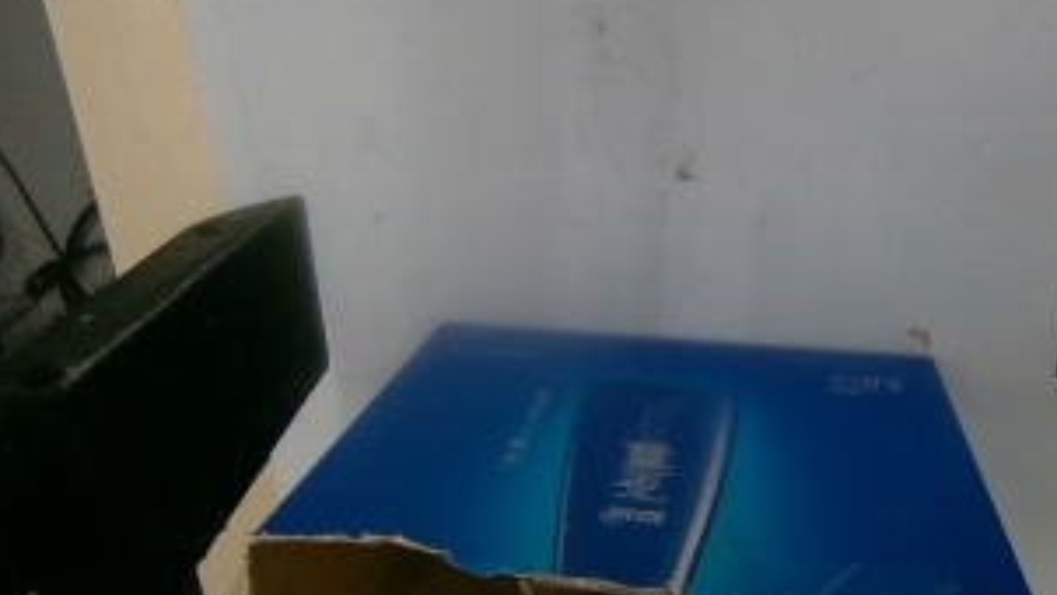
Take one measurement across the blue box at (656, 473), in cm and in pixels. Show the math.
Physical size ≈ 24.6 cm
Endpoints: (314, 470), (979, 477)
Size in pixels = √((979 − 314)² + (477 − 470)²) = 665 px
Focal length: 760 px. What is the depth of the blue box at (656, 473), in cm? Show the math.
Distance = focal length × physical size ÷ size in pixels = 760 × 24.6 ÷ 665 = 28.1 cm
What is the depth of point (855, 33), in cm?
32.0
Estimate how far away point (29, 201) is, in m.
1.25
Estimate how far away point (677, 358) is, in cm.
36.0
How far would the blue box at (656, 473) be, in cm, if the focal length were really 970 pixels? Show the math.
Distance = focal length × physical size ÷ size in pixels = 970 × 24.6 ÷ 665 = 35.9 cm
